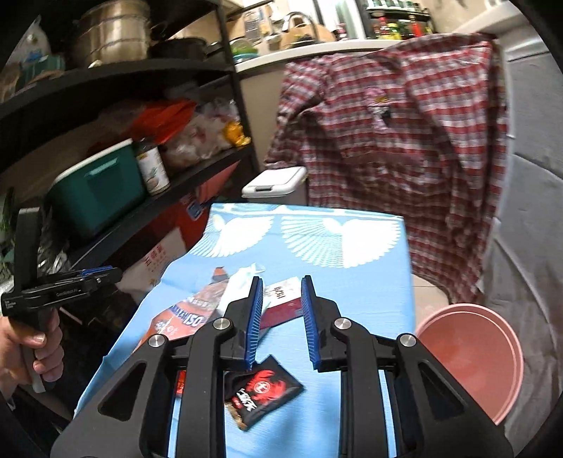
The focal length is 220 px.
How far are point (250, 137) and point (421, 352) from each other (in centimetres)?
91.8

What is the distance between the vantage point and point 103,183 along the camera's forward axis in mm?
344

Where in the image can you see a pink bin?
(472, 356)

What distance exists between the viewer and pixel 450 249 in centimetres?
52.2

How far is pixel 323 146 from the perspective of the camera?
764mm

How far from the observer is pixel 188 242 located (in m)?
0.646

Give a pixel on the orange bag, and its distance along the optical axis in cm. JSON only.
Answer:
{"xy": [183, 317], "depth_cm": 27.4}

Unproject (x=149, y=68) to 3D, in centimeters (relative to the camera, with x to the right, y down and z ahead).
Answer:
(-33.0, -40.6, 34.7)

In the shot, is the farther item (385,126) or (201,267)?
(385,126)

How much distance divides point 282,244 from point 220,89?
0.756 metres

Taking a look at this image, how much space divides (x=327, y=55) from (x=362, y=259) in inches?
27.77

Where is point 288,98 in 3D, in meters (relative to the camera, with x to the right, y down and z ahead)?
(0.024, -0.486, 0.688)

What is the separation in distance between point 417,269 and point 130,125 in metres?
1.041

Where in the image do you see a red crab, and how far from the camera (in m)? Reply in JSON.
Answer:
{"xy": [262, 391], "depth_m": 0.194}

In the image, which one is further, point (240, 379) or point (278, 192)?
point (278, 192)

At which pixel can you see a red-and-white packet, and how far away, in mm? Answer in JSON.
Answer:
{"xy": [282, 303], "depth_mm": 278}

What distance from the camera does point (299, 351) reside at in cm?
24.7

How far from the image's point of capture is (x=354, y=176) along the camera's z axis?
759 mm

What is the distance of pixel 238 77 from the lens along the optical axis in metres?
0.715

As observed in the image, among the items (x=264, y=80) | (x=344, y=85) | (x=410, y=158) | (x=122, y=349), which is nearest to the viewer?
(x=122, y=349)

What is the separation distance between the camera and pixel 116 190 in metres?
0.383
